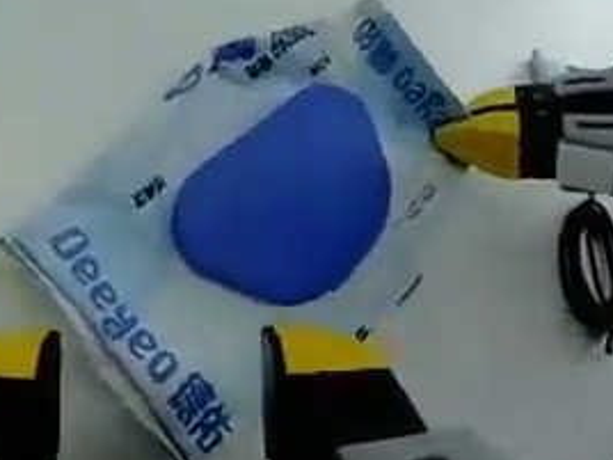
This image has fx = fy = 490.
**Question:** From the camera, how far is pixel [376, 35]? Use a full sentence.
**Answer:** The distance from the camera to pixel [376, 35] comes out to 0.23 m.

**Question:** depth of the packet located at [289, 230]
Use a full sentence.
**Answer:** The packet located at [289, 230] has a depth from the camera of 0.19 m.

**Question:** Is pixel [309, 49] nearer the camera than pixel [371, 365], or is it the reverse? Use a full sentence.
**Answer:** Weighing pixel [309, 49] against pixel [371, 365] for camera distance, the nearer is pixel [371, 365].

